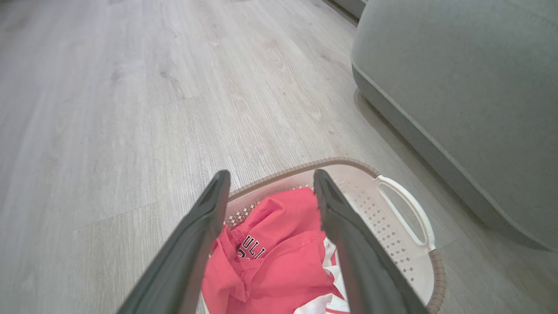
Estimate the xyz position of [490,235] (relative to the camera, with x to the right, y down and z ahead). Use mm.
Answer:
(447, 182, 421)

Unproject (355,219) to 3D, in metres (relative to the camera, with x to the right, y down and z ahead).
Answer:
(0.029, 0.026, 0.079)

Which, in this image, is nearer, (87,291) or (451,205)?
(87,291)

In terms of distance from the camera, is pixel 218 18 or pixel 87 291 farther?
pixel 218 18

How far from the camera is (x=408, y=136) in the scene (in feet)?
1.542

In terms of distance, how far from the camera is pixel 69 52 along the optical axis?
0.824 m

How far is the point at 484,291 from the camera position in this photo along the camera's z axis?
36.6 cm

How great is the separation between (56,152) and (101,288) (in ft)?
1.343

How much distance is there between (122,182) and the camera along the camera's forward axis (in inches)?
19.68

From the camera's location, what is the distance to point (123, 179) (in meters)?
0.504

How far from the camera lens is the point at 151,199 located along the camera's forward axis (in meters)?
0.474

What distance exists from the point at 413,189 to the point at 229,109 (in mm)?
520

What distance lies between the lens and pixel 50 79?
2.392 ft

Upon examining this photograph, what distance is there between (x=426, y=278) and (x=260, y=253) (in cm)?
21.5

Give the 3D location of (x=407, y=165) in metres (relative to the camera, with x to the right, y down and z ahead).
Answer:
(0.320, 0.041, 0.516)

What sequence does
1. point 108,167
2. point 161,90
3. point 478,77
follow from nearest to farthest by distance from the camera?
point 478,77
point 108,167
point 161,90

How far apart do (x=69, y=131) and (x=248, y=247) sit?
2.161 ft

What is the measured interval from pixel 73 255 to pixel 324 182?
1.869 ft

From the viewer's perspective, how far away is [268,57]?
2.532 feet

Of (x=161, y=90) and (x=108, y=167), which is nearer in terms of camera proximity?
(x=108, y=167)

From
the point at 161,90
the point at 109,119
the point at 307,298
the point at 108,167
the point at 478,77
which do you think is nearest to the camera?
the point at 307,298

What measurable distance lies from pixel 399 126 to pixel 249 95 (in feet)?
1.382

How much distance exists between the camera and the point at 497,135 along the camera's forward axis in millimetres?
302
